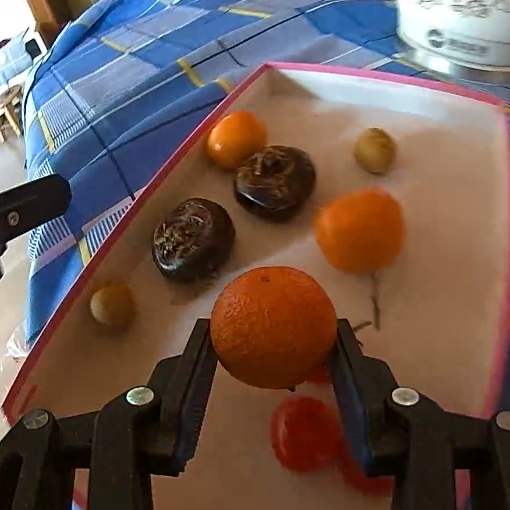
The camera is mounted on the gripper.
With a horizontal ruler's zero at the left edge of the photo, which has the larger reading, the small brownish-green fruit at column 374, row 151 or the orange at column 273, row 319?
The small brownish-green fruit
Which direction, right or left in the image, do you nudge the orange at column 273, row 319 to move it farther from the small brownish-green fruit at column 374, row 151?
Left
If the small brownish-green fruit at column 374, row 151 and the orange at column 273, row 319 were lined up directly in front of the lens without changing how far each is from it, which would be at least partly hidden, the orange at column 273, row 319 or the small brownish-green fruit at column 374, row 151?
The small brownish-green fruit
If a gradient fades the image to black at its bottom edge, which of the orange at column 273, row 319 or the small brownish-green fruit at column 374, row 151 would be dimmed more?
The orange
